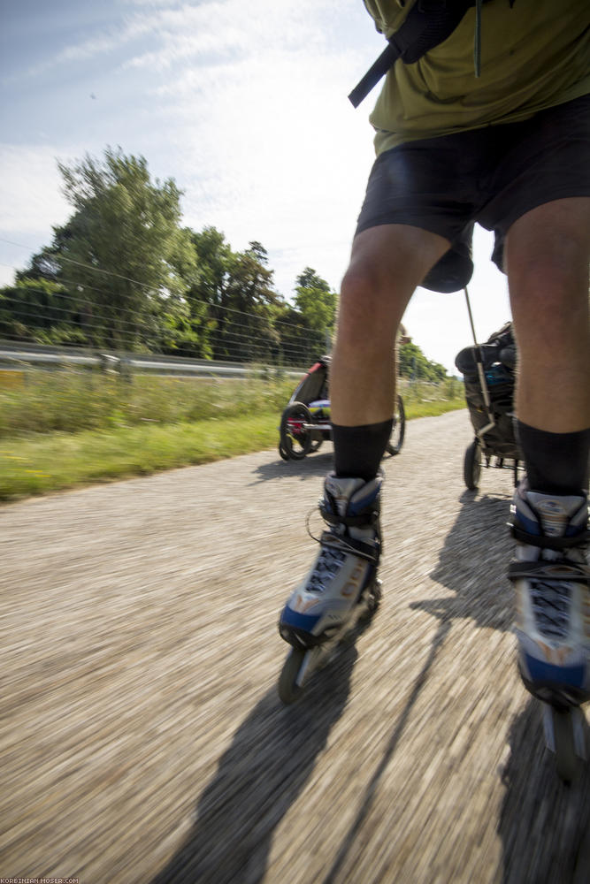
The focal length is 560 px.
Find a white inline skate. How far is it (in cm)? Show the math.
Location: (333, 582)
Opposite edges: (291, 702), (378, 476)
Size in pixels = sqrt((378 - 291)^2 + (702 - 476)^2) = 242 px
Actual size: about 32.7 cm
Depth = focal length * actual size / size in pixels = 560 * 32.7 / 242 = 75.7 cm
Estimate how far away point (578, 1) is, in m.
0.723
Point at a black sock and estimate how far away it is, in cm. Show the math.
Location: (360, 449)
Opposite edges: (336, 475), (392, 419)
Size in pixels = sqrt((392 - 336)^2 + (475 - 419)^2) = 79 px
Actual size: about 11.2 cm
Depth = focal length * actual size / size in pixels = 560 * 11.2 / 79 = 79.4 cm
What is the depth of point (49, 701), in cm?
65.9
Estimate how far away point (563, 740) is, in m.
0.583
